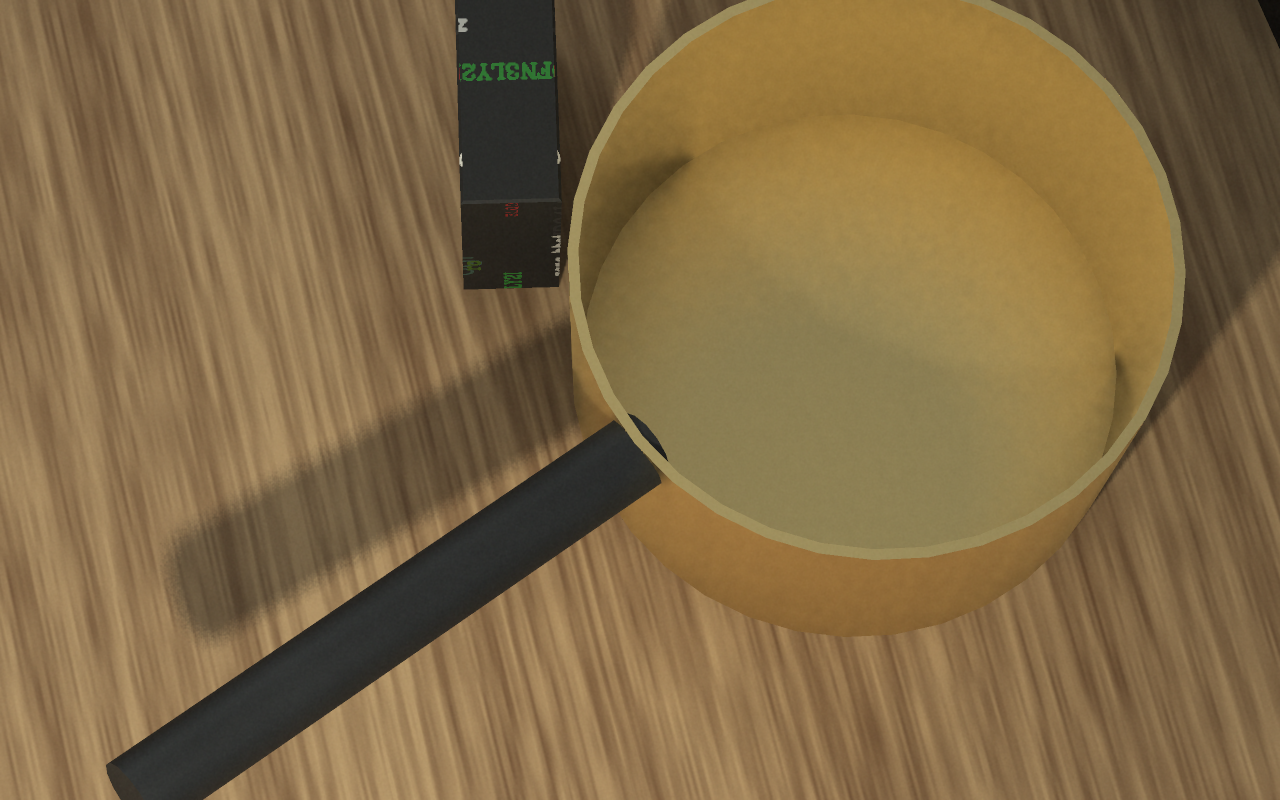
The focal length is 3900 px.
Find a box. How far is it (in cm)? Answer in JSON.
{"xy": [508, 143], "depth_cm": 109.9}
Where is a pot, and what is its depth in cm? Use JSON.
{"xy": [804, 347], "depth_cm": 115.8}
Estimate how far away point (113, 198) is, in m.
1.170
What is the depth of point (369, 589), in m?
1.027
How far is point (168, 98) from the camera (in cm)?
118.0
